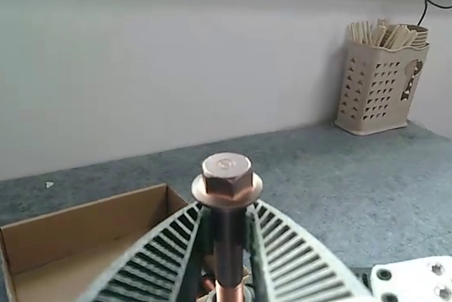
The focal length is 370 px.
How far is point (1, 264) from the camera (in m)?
0.34
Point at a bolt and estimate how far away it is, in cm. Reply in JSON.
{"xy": [226, 171], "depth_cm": 11.4}
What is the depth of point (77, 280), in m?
0.33
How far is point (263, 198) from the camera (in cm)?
46.3
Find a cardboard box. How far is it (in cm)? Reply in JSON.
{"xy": [55, 253], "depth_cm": 33.8}
